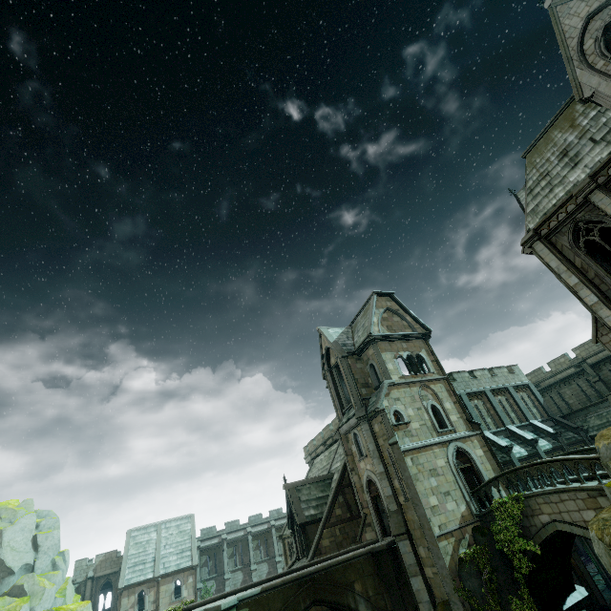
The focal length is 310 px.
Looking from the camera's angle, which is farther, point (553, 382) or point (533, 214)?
point (553, 382)

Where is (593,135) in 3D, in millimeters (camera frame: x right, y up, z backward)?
(15458, 9152, -16406)

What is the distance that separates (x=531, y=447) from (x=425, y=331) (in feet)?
40.6

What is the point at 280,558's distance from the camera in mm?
45375

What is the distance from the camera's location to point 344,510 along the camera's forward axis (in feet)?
85.2

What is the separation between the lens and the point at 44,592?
3312 cm

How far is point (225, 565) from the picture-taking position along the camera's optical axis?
43094mm

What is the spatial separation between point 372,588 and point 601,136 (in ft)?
88.8

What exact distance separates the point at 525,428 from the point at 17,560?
5633 centimetres

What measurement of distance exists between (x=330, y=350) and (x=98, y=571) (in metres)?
43.0

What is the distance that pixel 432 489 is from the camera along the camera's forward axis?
18.8m

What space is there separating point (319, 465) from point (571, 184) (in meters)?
35.0

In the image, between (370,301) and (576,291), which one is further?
(370,301)

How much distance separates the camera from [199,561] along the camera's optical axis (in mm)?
42469

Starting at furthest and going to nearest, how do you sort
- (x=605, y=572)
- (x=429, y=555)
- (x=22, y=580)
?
(x=22, y=580)
(x=605, y=572)
(x=429, y=555)

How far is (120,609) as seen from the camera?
1369 inches

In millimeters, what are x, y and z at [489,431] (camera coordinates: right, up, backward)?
(15669, -10785, -26047)

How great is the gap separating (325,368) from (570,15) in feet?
90.2

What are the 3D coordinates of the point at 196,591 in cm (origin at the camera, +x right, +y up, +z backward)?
(-1341, -3507, -3747)

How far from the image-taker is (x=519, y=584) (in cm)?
1590

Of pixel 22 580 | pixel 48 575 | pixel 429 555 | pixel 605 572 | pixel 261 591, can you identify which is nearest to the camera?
pixel 261 591

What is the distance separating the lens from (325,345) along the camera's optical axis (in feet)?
95.3

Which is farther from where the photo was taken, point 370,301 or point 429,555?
point 370,301
